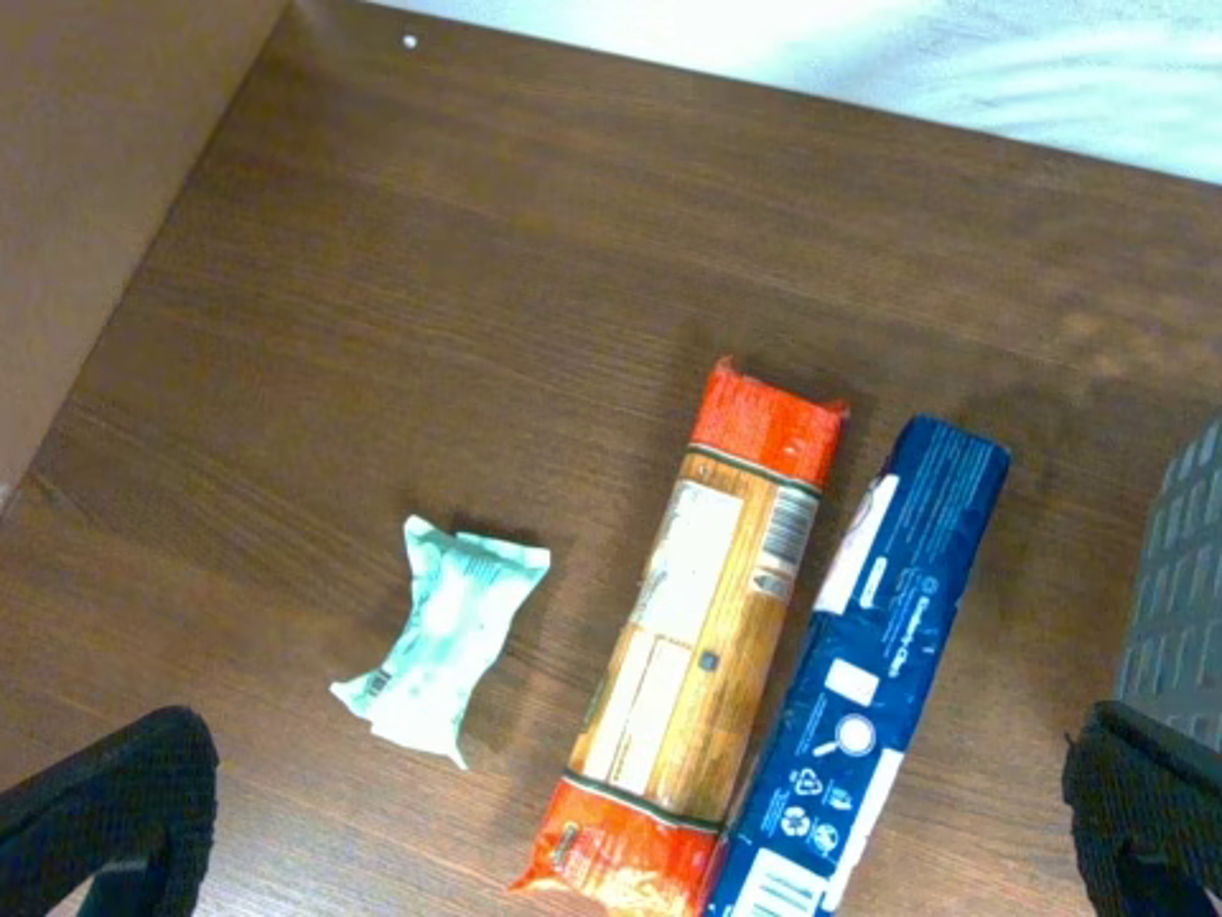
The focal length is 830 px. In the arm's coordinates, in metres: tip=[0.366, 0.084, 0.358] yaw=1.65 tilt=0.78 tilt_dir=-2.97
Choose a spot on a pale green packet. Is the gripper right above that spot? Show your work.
Pale green packet: pixel (477, 574)
Where the gripper would land: (727, 738)
Error right in the image ≈ -0.135 m
Error up in the image ≈ 0.084 m
Image right, in the arm's axes = (cos(yaw), sin(yaw)) = (cos(1.65), sin(1.65)) = (-0.079, 0.997)
Image up, in the arm's axes = (-sin(yaw), cos(yaw)) = (-0.997, -0.079)
Move = error right × image right + error up × image up = -0.135 × (-0.079, 0.997) + 0.084 × (-0.997, -0.079) = (-0.073, -0.141) m
Target = tip + move = (0.366, 0.084) + (-0.073, -0.141) = (0.293, -0.057) m
Length of the move = √((-0.073)² + (-0.141)²) = 0.159 m
Lined up (within 0.02 m)? 0.159 ≥ 0.02, so no
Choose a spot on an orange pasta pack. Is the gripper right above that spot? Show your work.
Orange pasta pack: pixel (630, 829)
Where the gripper would land: (727, 738)
Error right in the image ≈ -0.047 m
Error up in the image ≈ -0.042 m
Image right, in the arm's axes = (cos(yaw), sin(yaw)) = (cos(1.65), sin(1.65)) = (-0.079, 0.997)
Image up, in the arm's axes = (-sin(yaw), cos(yaw)) = (-0.997, -0.079)
Move = error right × image right + error up × image up = -0.047 × (-0.079, 0.997) + (-0.042) × (-0.997, -0.079) = (0.046, -0.044) m
Target = tip + move = (0.366, 0.084) + (0.046, -0.044) = (0.412, 0.040) m
Length of the move = √(0.046² + (-0.044)²) = 0.064 m
Lined up (within 0.02 m)? 0.064 ≥ 0.02, so no
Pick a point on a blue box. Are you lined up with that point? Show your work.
Blue box: pixel (894, 582)
Where the gripper would land: (727, 738)
Error right in the image ≈ 0.081 m
Error up in the image ≈ 0.072 m
Image right, in the arm's axes = (cos(yaw), sin(yaw)) = (cos(1.65), sin(1.65)) = (-0.079, 0.997)
Image up, in the arm's axes = (-sin(yaw), cos(yaw)) = (-0.997, -0.079)
Move = error right × image right + error up × image up = 0.081 × (-0.079, 0.997) + 0.072 × (-0.997, -0.079) = (-0.078, 0.075) m
Target = tip + move = (0.366, 0.084) + (-0.078, 0.075) = (0.288, 0.159) m
Length of the move = √((-0.078)² + 0.075²) = 0.108 m
Lined up (within 0.02 m)? 0.108 ≥ 0.02, so no
